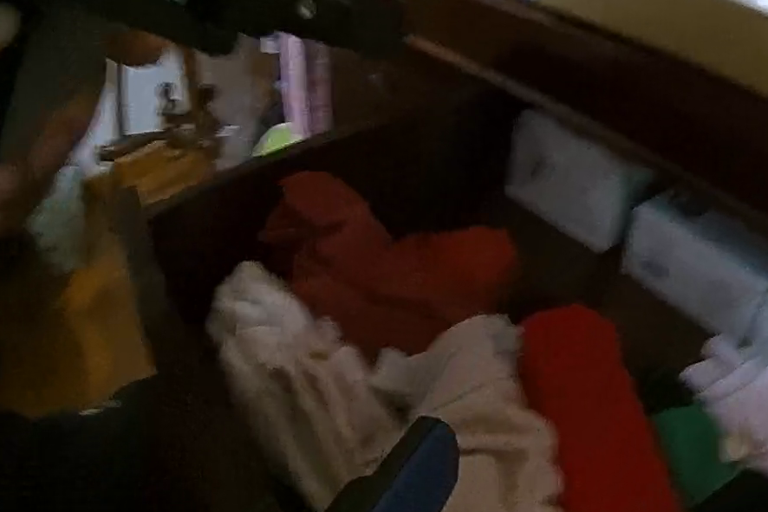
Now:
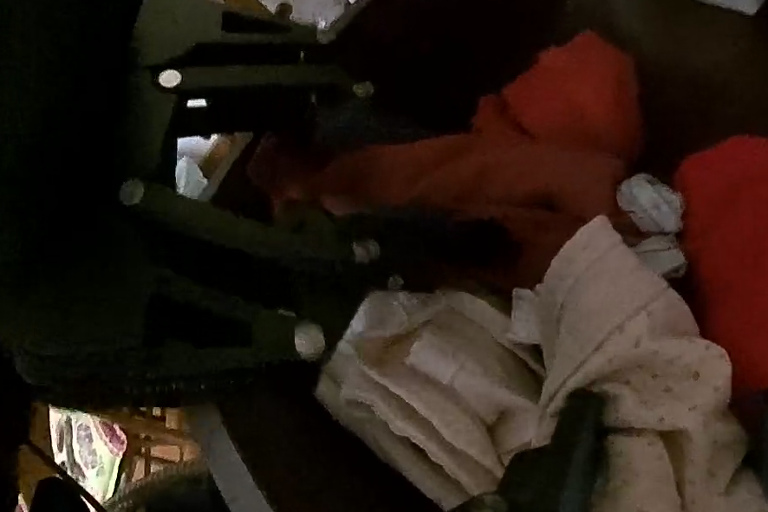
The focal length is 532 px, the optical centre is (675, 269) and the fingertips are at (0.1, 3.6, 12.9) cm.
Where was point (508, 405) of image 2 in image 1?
[383, 422]
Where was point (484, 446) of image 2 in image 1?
[356, 448]
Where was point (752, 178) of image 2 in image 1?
[576, 332]
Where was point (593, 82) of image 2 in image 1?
[487, 253]
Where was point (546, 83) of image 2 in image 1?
[457, 241]
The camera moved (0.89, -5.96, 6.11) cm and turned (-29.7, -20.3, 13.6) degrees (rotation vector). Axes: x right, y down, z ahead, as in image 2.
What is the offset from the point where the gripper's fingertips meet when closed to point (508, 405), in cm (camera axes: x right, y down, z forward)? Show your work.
Match in image 1: (383, 422)
Lens distortion: too large to triangulate
Depth ≈ 13.4 cm
Right of the camera ≈ -4.5 cm
Down from the camera ≈ 3.6 cm
Offset = (right, down, depth) - fingertips = (-4.5, 3.6, 13.4) - (0.1, 3.6, 12.9) = (-4.6, 0.0, 0.5) cm
Is that point where the fingertips would close? maybe
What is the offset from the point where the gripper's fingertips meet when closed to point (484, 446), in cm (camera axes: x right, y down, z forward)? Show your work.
Match in image 1: (356, 448)
Lens distortion: too large to triangulate
Depth ≈ 13.0 cm
Right of the camera ≈ -5.1 cm
Down from the camera ≈ 4.7 cm
Offset = (right, down, depth) - fingertips = (-5.1, 4.7, 13.0) - (0.1, 3.6, 12.9) = (-5.2, 1.1, 0.1) cm
Is that point where the fingertips would close? no
